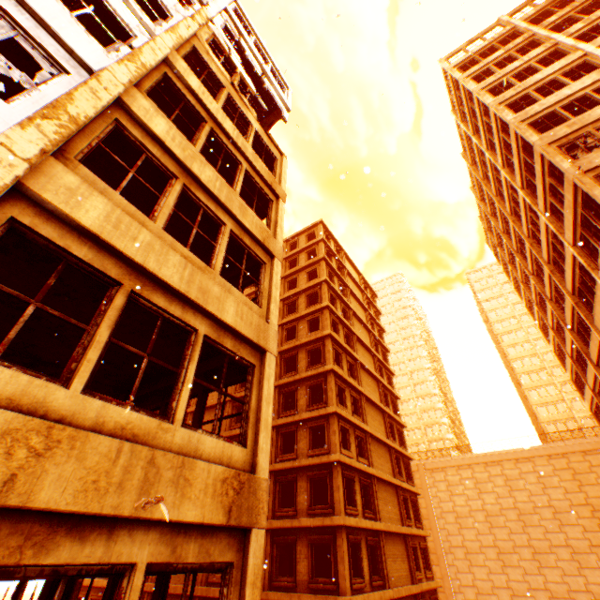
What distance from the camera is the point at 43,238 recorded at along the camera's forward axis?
12.0 ft

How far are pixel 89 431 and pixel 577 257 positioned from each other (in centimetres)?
2237

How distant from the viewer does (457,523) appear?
4344 centimetres

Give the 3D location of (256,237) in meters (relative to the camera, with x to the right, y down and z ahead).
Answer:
(-1.14, -1.63, 7.83)

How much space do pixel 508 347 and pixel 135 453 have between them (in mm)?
72469

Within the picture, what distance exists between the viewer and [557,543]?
37250mm

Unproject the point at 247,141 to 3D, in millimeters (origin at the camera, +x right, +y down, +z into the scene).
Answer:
(-1759, -5371, 10141)

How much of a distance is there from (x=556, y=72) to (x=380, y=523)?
29.8 metres

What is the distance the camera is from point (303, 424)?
2095 centimetres

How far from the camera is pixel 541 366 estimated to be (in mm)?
55625

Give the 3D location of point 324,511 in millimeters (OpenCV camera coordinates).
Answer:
(1403, 11936, 16938)

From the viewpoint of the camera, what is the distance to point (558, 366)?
5431cm

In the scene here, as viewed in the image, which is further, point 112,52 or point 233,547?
point 112,52

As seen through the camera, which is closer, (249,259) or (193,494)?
(193,494)

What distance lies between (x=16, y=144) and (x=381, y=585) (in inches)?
956

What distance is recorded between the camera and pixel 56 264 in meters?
4.87

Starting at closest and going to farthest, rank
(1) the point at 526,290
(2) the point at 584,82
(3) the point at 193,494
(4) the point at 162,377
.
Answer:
(3) the point at 193,494, (4) the point at 162,377, (2) the point at 584,82, (1) the point at 526,290

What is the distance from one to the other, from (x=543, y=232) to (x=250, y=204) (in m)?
20.2

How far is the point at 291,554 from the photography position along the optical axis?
21422 millimetres

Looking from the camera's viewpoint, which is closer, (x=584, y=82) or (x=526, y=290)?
(x=584, y=82)

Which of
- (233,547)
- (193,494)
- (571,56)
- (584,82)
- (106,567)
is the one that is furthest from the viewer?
(571,56)

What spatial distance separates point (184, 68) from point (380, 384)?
28.6 metres

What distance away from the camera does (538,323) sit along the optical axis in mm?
32656
